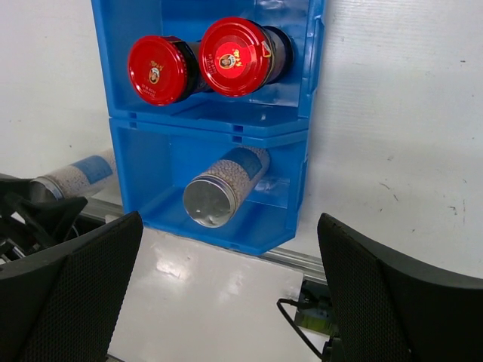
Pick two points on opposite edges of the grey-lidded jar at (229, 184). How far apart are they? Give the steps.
Physical size ≈ 5.2 cm
Edges: (209, 167), (244, 197)
Size in pixels = sqrt((244 - 209)^2 + (197 - 167)^2) = 46 px
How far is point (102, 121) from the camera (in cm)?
51.4
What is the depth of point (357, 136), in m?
0.379
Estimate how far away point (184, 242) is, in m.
0.559
